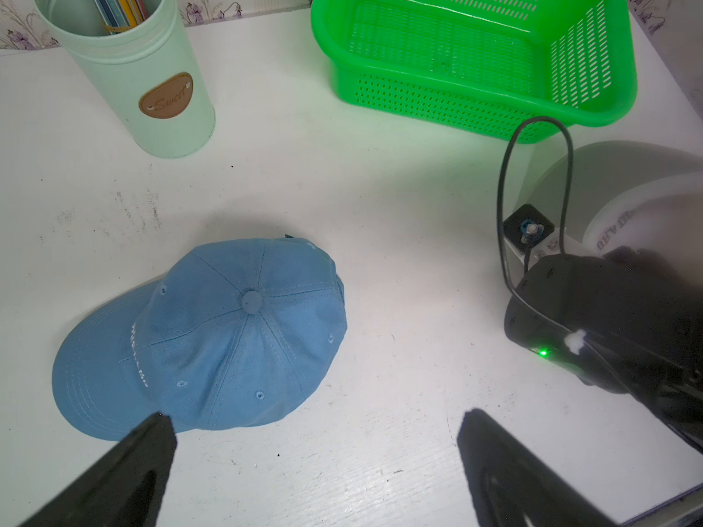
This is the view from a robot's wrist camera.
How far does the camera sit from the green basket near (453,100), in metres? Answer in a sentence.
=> Along the camera's viewing axis, the green basket near (453,100) is 0.360 metres out.
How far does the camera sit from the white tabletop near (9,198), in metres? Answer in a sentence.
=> Along the camera's viewing axis, the white tabletop near (9,198) is 0.350 metres out.
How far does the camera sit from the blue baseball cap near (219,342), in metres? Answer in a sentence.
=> Along the camera's viewing axis, the blue baseball cap near (219,342) is 0.223 metres out.
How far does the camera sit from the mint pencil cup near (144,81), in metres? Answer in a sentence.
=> Along the camera's viewing axis, the mint pencil cup near (144,81) is 0.273 metres out.
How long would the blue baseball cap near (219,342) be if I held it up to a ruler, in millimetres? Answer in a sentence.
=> The estimate for the length of the blue baseball cap near (219,342) is 274 millimetres.
